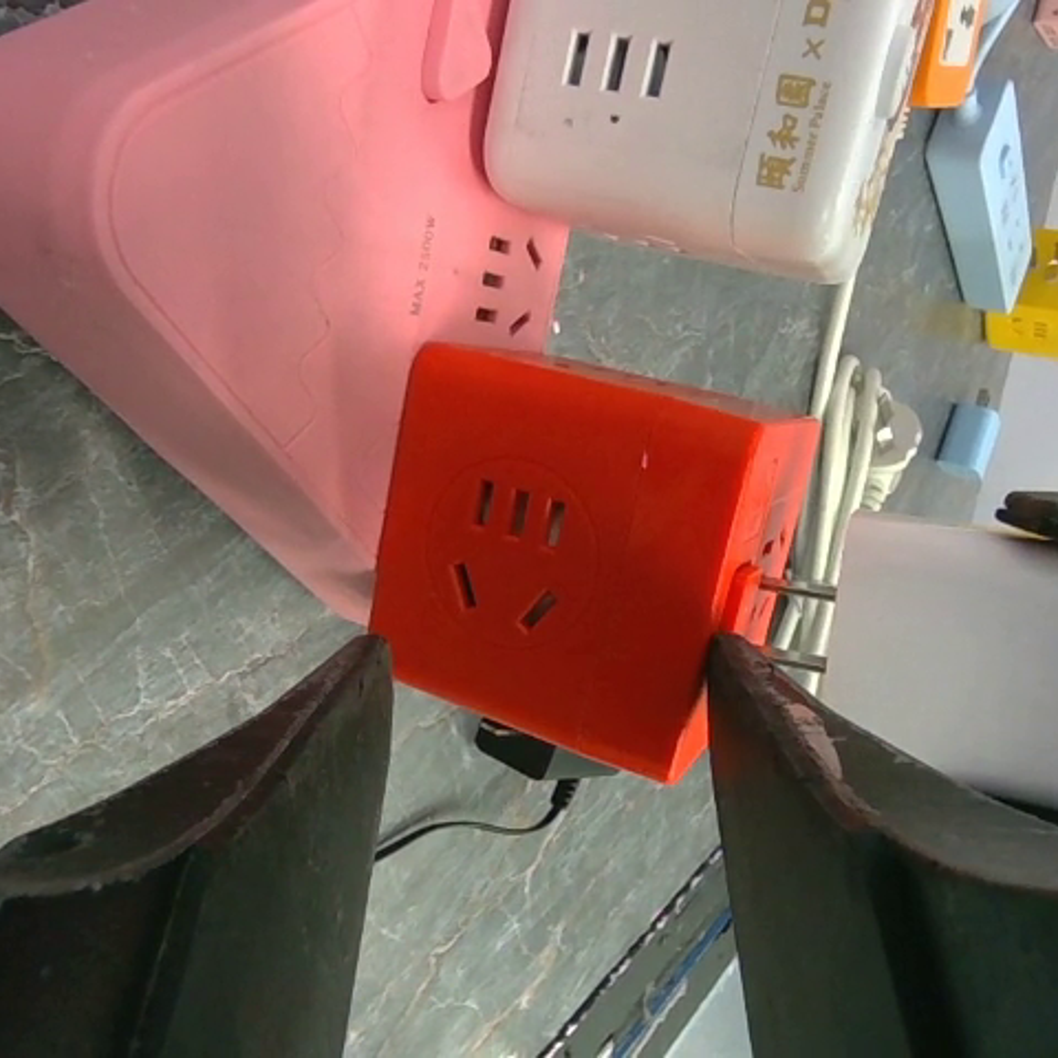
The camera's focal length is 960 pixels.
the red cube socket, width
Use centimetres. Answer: 6.6
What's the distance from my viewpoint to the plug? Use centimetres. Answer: 14.4
